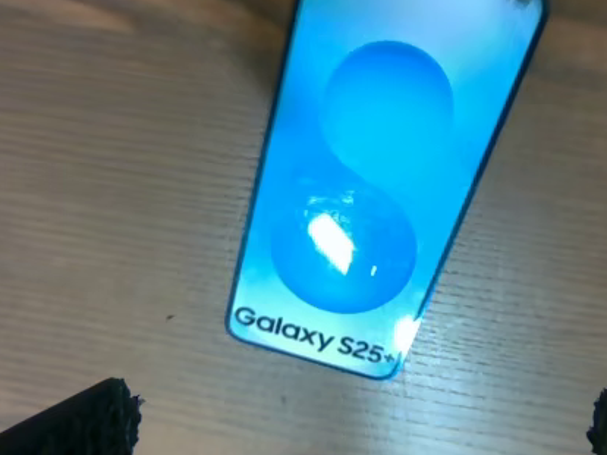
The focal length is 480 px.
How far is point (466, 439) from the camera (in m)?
0.229
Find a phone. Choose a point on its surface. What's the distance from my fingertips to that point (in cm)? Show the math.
Where the fingertips would meet: pixel (363, 408), depth ≈ 9.5 cm
Phone: pixel (412, 43), depth ≈ 15.1 cm
Ahead = object depth - fingertip depth = 15.1 - 9.5 = 5.6 cm
Right of the fingertips ≈ 1.5 cm
Down from the fingertips ≈ -9.6 cm
Straight-line distance = √(ahead² + right² + down²) = √(5.6² + 1.5² + (-9.6)²) = 11.2 cm
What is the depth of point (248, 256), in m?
0.186
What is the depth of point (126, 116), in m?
0.174
